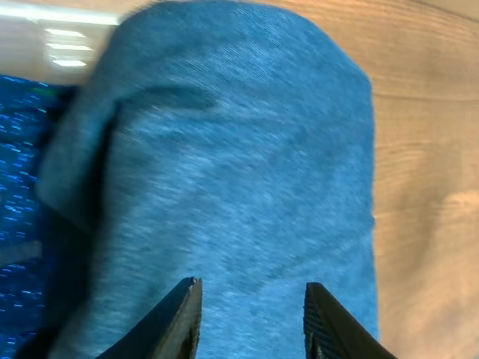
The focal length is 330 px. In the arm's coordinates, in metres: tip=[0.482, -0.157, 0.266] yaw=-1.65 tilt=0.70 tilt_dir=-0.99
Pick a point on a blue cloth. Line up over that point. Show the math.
Blue cloth: at (208, 166)
Going straight down, the gripper lands at: (149, 234)
Gap right in the image ≈ 0.032 m
Gap up in the image ≈ 0.038 m
Image right, in the arm's axes = (cos(yaw), sin(yaw)) = (cos(-1.65), sin(-1.65)) = (-0.079, -0.997)
Image up, in the arm's axes = (-sin(yaw), cos(yaw)) = (0.997, -0.079)
Move = gap right × image right + gap up × image up = 0.032 × (-0.079, -0.997) + 0.038 × (0.997, -0.079) = (0.035, -0.035) m
Target = tip + move = (0.482, -0.157) + (0.035, -0.035) = (0.517, -0.192) m
Distance to move = √(0.035² + (-0.035)²) = 0.049 m
Lined up before the move (within 0.02 m)? 0.049 ≥ 0.02, so no
